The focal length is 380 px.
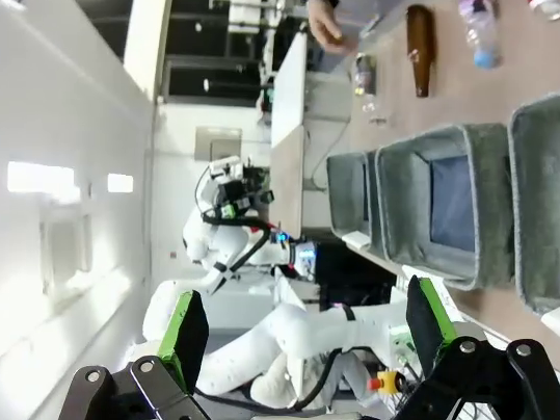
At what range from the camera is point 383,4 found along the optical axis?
2630mm

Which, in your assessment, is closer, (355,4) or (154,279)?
(355,4)

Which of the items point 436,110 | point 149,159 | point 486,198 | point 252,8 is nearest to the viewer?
point 486,198

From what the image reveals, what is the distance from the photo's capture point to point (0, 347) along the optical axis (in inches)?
67.62

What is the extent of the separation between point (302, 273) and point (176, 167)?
15.056ft

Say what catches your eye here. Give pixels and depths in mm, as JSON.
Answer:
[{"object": "basket", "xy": [542, 209], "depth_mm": 352}]

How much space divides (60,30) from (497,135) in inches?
126.26

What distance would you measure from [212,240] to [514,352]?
98.4 centimetres

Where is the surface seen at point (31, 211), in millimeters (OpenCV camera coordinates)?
(-1756, 16, 2284)

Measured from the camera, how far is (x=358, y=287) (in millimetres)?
2297

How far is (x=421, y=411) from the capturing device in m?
0.077

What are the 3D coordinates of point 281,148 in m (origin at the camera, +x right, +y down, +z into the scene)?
(0.006, -0.422, 2.570)

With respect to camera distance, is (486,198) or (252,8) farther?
(252,8)

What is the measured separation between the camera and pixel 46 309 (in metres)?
2.391

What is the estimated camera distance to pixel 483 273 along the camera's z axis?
42.9 cm

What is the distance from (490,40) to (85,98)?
11.861ft

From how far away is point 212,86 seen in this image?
6.230 meters

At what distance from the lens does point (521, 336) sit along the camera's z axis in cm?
42.5
